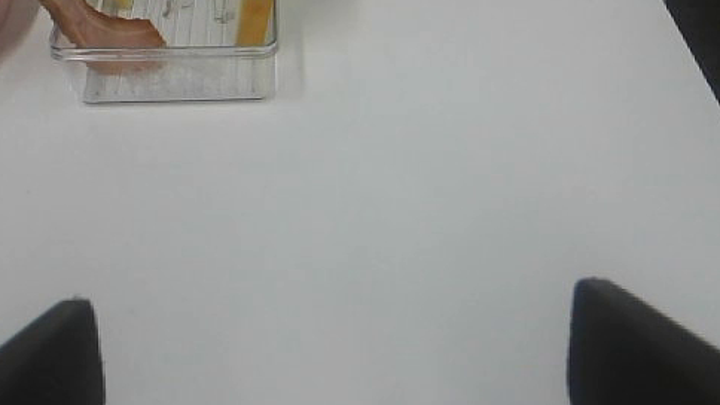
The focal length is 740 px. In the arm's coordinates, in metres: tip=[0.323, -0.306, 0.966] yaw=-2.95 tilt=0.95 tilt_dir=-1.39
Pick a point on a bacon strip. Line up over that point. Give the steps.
Bacon strip: at (91, 29)
Where the gripper would land: below the picture
Offset right in the picture ~ -0.128 m
Offset up in the picture ~ 0.267 m
Picture right, in the arm's axes = (cos(yaw), sin(yaw)) = (cos(-2.95), sin(-2.95)) = (-0.982, -0.190)
Picture up, in the arm's axes = (-sin(yaw), cos(yaw)) = (0.190, -0.982)
Move = offset right * picture right + offset up * picture up = -0.128 * (-0.982, -0.190) + 0.267 * (0.190, -0.982) = (0.176, -0.238) m
New position = tip + move = (0.323, -0.306) + (0.176, -0.238) = (0.499, -0.544) m
Distance to move = sqrt(0.176**2 + (-0.238)**2) = 0.296 m
Lined up before the move (within 0.02 m)? 0.296 >= 0.02, so no
